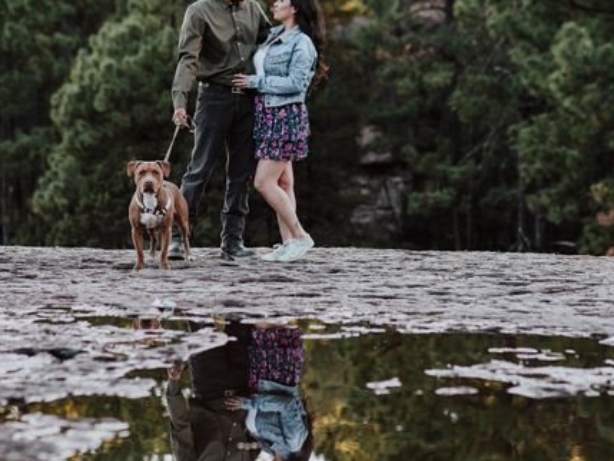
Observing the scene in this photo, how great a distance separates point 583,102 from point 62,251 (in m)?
11.6

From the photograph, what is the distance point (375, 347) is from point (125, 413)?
1701mm

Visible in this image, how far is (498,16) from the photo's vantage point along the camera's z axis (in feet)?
77.2

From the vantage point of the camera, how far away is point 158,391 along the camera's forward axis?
4.39 meters

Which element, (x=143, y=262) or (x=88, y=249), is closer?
(x=143, y=262)

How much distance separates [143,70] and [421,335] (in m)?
20.5

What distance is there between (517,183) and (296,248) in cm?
1963

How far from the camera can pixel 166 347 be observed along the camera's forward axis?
535 cm

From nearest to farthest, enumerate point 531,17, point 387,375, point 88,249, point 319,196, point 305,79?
point 387,375, point 305,79, point 88,249, point 531,17, point 319,196

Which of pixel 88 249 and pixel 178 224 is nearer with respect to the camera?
pixel 178 224

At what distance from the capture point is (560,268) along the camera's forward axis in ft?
33.2

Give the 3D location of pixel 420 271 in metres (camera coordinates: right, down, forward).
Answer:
(0.88, 0.32, 9.69)

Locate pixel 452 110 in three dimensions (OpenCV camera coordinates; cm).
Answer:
(341, -279, 2903)

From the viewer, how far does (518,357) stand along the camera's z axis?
205 inches

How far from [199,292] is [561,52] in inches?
553

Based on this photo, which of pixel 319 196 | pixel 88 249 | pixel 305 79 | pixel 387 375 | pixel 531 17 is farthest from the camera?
pixel 319 196

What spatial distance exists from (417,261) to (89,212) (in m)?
16.5

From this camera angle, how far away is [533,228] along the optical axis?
29456 mm

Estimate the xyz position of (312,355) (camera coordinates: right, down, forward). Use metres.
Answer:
(0.02, 0.53, 5.25)

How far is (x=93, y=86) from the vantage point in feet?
86.1

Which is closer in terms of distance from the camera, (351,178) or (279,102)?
(279,102)

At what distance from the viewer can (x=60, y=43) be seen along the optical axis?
3119 cm

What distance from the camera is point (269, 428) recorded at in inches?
153
